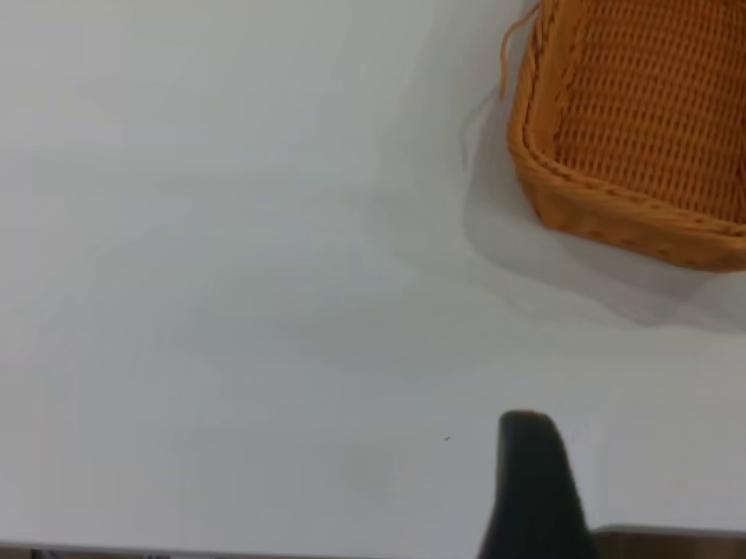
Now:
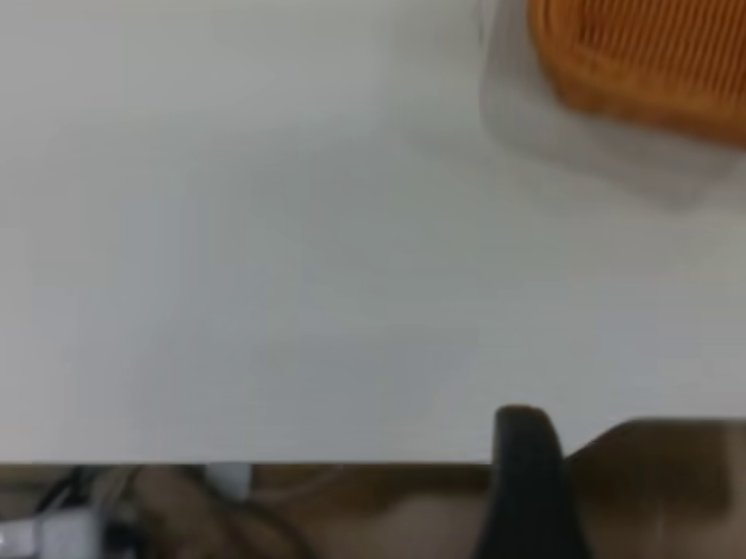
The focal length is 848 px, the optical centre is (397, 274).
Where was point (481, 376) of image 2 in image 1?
[461, 475]
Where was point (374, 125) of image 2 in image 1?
[363, 234]
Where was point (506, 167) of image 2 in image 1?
[487, 277]
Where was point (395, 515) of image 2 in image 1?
out of view
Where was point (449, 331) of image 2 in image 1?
[430, 430]
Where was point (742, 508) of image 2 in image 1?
out of view
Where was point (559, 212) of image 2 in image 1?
[537, 320]
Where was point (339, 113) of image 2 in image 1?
[330, 222]
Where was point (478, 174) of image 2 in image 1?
[460, 282]
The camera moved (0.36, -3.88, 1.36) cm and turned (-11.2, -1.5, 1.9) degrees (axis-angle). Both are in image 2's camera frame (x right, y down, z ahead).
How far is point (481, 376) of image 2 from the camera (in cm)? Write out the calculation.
In image 1: (461, 475)
Lens distortion: small
Without the rotation = (461, 475) rotated by (11.2, 1.5, -1.9) degrees = (485, 303)
Shift in y = 303 - 376 = -73 px
Pixels from centre = 303 - 274 = 29 px
Depth = (focal length · move down - pixels from centre · move ahead) / shift = (848 · (-3.88) - 29 · 1.36) / (-73) = (-3290.24 - 39.44) / (-73) = -3329.68 / (-73) = 45.6 cm
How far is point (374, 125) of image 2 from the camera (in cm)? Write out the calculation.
In image 1: (363, 234)
Lens distortion: small
Without the rotation = (363, 234) rotated by (11.2, 1.5, -1.9) degrees = (380, 65)
Shift in y = 65 - 125 = -60 px
Pixels from centre = 65 - 274 = -209 px
Depth = (focal length · move down - pixels from centre · move ahead) / shift = (848 · (-3.88) - (-209) · 1.36) / (-60) = (-3290.24 - (-284.24)) / (-60) = -3006 / (-60) = 50.1 cm
